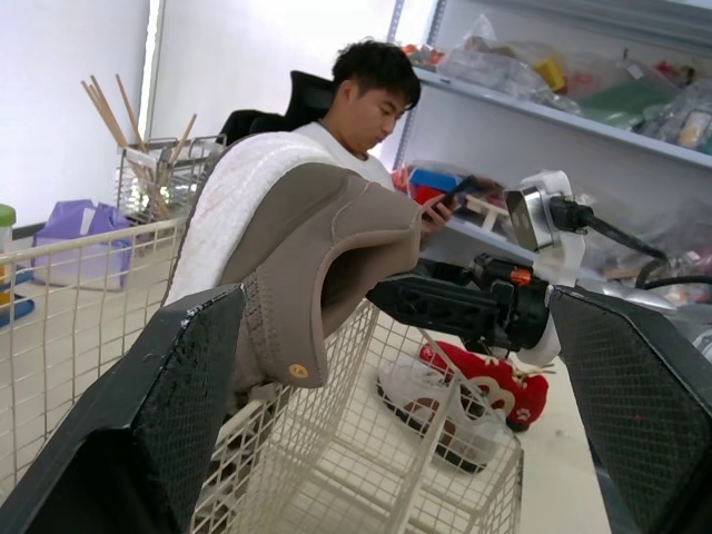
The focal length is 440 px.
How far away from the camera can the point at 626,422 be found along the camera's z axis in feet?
0.236

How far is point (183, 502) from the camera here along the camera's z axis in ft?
0.226

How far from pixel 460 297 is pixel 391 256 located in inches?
2.22

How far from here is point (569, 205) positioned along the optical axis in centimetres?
27.1

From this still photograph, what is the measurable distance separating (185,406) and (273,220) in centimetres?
15.5

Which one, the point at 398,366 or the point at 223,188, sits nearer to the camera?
the point at 223,188

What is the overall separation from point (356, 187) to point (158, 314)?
0.162 m

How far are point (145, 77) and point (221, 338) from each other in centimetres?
109.8

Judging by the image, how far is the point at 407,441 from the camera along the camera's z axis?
0.447m

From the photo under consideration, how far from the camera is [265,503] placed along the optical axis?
1.039 ft

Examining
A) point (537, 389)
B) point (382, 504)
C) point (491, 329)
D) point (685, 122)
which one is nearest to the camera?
point (491, 329)

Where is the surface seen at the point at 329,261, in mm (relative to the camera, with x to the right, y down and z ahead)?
(-12, -2, 197)

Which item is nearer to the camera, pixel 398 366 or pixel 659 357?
pixel 659 357

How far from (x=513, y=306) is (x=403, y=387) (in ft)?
0.800

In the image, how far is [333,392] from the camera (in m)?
0.377

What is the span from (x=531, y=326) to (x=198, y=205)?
0.655 ft

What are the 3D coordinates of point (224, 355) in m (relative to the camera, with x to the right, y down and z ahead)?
(-0.027, 0.018, 0.089)

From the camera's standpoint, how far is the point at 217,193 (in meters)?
0.226

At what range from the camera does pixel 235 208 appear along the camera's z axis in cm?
21.9

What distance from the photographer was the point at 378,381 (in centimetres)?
51.9

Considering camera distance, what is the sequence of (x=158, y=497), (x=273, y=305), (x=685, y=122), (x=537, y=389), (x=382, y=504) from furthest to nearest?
(x=685, y=122) → (x=537, y=389) → (x=382, y=504) → (x=273, y=305) → (x=158, y=497)

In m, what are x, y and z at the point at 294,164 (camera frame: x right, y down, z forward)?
(-0.034, -0.056, 0.238)
